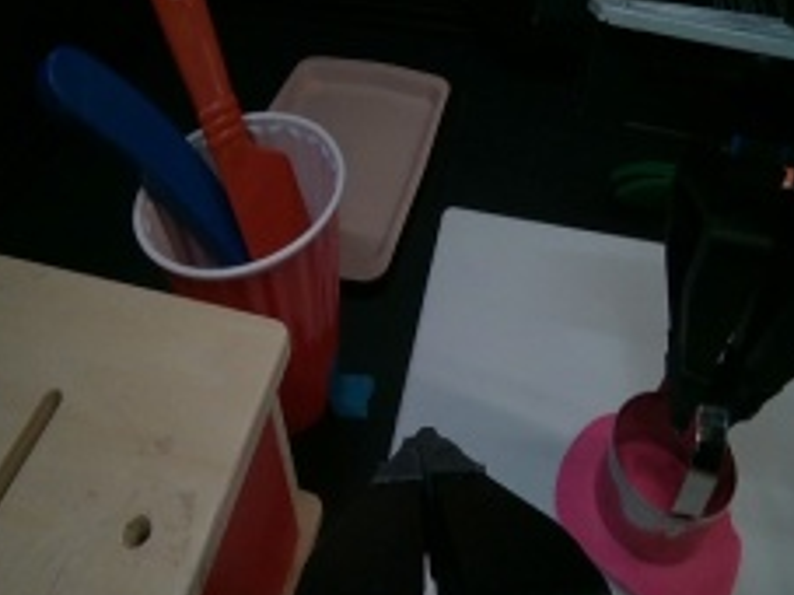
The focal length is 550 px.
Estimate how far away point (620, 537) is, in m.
0.26
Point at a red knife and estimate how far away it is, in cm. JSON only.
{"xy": [187, 47], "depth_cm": 25.2}
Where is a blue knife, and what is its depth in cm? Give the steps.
Pixel: (124, 117)
Edges: (136, 167), (175, 127)
Apparent size = √((175 - 136)² + (167 - 127)²) = 56 px
Real size ≈ 2.6 cm
Depth = focal length × real size / apparent size = 550 × 2.6 / 56 = 25.5 cm
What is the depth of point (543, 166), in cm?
43.7
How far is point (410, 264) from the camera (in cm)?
38.3
